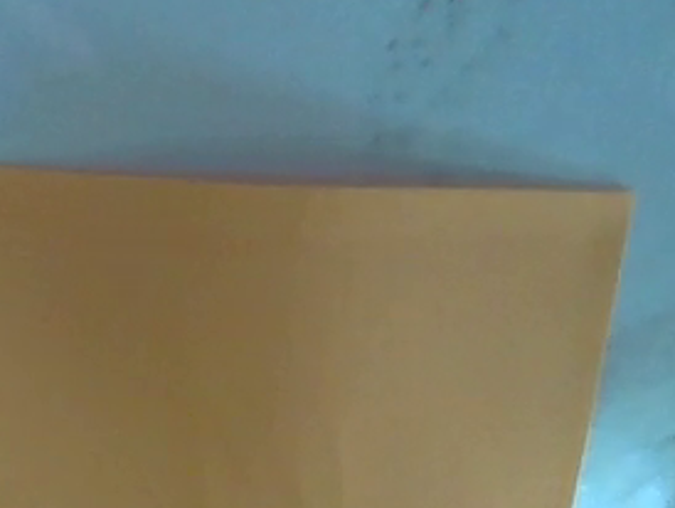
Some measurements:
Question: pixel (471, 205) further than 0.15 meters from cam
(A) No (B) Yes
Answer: A

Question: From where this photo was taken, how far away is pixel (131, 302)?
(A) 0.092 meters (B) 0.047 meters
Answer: A

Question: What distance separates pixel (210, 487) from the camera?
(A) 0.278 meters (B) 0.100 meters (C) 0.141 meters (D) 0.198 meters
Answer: B

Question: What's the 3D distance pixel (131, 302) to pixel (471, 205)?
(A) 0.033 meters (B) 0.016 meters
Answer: A

